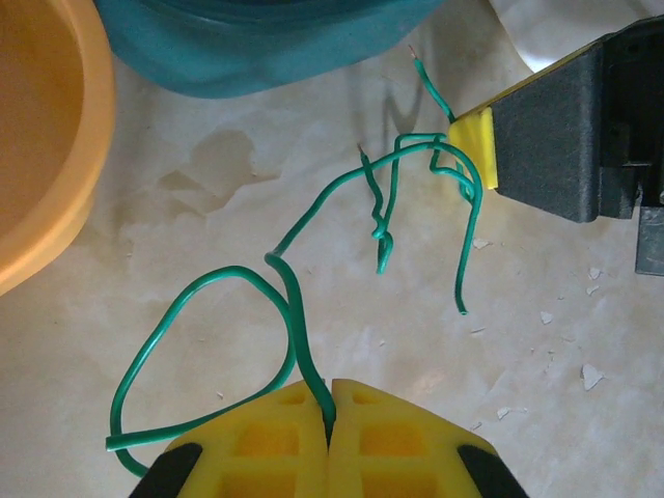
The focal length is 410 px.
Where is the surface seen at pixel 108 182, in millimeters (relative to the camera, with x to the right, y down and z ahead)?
(-76, -25, 143)

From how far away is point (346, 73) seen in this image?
18.6cm

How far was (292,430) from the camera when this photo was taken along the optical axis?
71 mm

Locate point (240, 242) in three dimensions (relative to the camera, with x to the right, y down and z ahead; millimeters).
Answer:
(-33, -4, 157)

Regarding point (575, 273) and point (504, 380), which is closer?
point (504, 380)

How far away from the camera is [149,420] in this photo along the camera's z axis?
0.137m

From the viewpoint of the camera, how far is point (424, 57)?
20.5 centimetres

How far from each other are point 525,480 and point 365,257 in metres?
0.131

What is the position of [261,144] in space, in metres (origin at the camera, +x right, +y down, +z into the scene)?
(-0.026, -0.044, 0.166)

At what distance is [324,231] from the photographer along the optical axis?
17.1 centimetres

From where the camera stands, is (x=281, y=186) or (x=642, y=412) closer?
(x=281, y=186)

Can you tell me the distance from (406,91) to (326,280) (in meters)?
0.102

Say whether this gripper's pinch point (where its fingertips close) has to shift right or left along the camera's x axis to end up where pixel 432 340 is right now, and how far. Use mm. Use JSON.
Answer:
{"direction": "right", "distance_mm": 47}

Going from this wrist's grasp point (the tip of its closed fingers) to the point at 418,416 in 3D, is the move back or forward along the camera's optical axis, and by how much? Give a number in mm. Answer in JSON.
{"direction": "back", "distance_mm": 21}

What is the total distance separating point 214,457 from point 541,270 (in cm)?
20.1

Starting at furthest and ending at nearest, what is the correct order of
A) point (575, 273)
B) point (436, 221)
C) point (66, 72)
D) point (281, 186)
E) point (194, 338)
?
1. point (575, 273)
2. point (436, 221)
3. point (281, 186)
4. point (194, 338)
5. point (66, 72)

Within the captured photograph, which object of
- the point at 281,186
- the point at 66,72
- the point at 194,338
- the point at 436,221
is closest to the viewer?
the point at 66,72

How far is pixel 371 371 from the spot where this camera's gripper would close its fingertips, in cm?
7.9

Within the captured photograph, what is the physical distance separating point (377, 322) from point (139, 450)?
0.327 ft

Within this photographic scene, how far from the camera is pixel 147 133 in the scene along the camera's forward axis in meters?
0.150

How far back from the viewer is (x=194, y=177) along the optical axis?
0.154 m

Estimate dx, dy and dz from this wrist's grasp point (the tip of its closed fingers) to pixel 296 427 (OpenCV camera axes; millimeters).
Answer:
(-6, -4, -23)

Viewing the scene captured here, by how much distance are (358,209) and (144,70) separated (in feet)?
0.327

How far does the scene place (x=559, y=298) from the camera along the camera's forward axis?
8.45 inches

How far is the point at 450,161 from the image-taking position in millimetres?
201

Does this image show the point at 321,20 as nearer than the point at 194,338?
No
